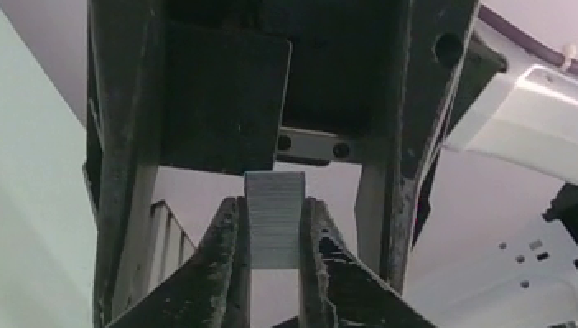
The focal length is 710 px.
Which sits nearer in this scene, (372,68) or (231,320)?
(231,320)

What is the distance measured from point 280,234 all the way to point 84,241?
503 mm

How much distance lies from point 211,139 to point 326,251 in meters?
0.12

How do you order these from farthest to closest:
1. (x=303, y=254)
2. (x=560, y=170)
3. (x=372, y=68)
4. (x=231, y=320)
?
(x=560, y=170) > (x=372, y=68) > (x=303, y=254) > (x=231, y=320)

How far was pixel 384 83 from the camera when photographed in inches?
7.92

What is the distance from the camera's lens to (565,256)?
48.7cm

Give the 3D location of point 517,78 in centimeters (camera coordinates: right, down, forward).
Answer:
(11.1, -4.2, 34.3)

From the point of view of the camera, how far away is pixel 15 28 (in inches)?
27.52

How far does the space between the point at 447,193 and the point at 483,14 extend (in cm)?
48.4

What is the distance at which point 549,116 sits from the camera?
0.37 m

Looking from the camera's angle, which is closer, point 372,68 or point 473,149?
point 372,68

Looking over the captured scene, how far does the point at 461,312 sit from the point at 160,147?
329 millimetres

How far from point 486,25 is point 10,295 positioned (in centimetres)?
34.1

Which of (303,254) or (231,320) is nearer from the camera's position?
(231,320)

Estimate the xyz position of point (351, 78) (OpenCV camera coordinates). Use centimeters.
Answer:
(1.9, -2.7, 21.8)

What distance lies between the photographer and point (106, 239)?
163mm

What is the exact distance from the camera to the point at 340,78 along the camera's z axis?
0.22 metres

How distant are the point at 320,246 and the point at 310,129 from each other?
118mm

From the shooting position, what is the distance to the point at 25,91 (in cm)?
61.4

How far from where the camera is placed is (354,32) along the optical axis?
0.687 feet

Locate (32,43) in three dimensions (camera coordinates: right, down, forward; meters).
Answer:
(-0.260, -0.122, 0.708)

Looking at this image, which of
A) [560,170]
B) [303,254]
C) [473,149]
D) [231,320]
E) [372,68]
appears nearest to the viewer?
[231,320]

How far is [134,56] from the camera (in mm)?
175
